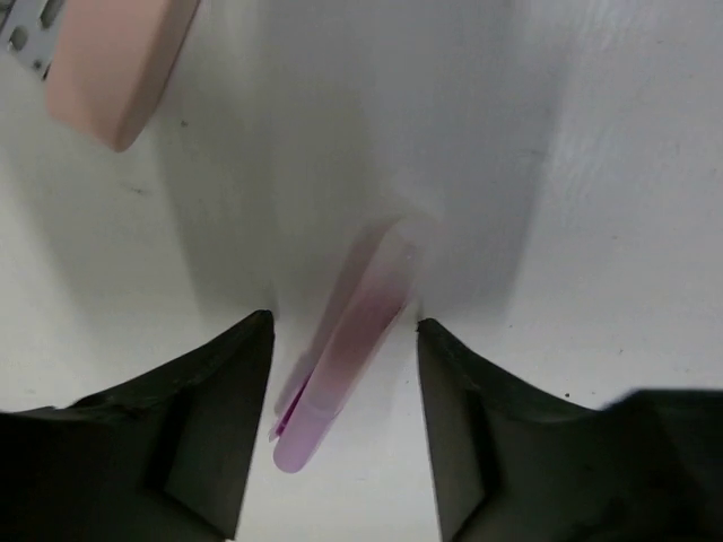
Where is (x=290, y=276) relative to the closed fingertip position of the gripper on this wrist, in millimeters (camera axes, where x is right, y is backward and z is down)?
(-17, 5, -16)

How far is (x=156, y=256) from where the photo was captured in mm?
141

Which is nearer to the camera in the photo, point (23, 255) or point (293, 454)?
point (23, 255)

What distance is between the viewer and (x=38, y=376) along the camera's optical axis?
0.578ft

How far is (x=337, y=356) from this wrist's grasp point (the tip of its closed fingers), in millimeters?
11

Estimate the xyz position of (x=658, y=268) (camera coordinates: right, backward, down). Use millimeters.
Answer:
(96, -142, -2)

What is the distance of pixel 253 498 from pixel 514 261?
18.6 centimetres

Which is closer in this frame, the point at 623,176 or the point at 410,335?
the point at 623,176

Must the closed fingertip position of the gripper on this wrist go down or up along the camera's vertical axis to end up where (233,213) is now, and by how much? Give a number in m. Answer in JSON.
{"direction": "up", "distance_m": 0.035}

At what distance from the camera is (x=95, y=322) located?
15.8 cm

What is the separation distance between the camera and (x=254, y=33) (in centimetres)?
10.3

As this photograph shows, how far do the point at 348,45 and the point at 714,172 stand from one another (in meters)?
0.107

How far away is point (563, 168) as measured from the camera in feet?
0.401

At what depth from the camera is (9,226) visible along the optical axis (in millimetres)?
135

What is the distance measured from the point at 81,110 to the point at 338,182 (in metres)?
0.062

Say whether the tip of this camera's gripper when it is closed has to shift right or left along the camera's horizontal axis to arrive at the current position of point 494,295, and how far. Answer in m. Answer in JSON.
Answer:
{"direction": "right", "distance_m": 0.051}

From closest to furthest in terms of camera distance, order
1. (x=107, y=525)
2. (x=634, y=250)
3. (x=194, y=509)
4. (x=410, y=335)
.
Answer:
1. (x=107, y=525)
2. (x=194, y=509)
3. (x=634, y=250)
4. (x=410, y=335)

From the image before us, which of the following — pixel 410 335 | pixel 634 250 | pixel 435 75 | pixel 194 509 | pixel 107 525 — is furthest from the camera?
pixel 410 335

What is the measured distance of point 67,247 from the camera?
13.9 cm

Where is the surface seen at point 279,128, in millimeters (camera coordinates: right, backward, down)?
(-21, -116, -39)

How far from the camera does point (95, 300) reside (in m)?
0.152

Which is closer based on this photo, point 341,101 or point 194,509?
point 194,509

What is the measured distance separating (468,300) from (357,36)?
8.8 centimetres

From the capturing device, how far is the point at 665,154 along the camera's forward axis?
0.120 m

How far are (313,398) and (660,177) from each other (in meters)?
0.131

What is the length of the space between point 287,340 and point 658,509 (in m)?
0.138

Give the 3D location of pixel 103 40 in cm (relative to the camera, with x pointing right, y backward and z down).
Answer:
(-4.9, -8.4, -4.5)
